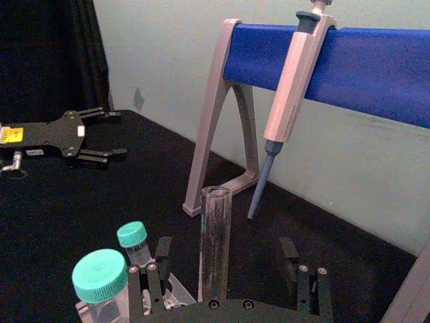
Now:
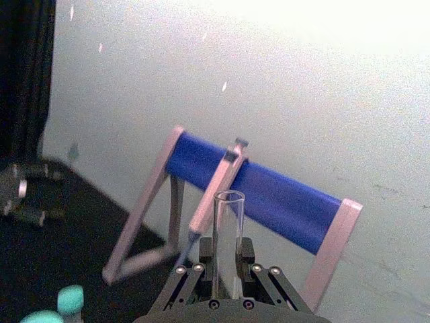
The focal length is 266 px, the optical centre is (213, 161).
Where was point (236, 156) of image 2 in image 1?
[317, 19]
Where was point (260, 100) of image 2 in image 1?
out of view
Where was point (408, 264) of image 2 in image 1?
out of view
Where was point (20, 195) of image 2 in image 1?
[79, 136]
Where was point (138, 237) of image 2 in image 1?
[214, 168]
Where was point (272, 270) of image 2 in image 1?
on the gripper
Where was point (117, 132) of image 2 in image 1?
[171, 62]
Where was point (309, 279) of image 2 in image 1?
out of view
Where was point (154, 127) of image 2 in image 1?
[207, 41]
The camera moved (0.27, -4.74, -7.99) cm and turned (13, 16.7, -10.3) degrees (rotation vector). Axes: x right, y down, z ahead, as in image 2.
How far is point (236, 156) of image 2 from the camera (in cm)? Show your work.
In image 1: (317, 19)
Lens distortion: small
With the camera's turn undone = (317, 19) rotated by (-13, -16.7, 10.3) degrees = (245, 107)
Parallax in y = 107 - 156 = -49 px
Pixels from centre = 107 - 161 = -54 px
Depth = (focal length × move down - pixels from centre × move ahead) / parallax = (266 × (-4.74) - (-54) × (-7.99)) / (-49) = (-1260.84 - 431.46) / (-49) = -1692.3 / (-49) = 34.5 cm
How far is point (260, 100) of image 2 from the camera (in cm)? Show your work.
In image 1: out of view, so can't triangulate
Estimated depth ≈ 46.5 cm
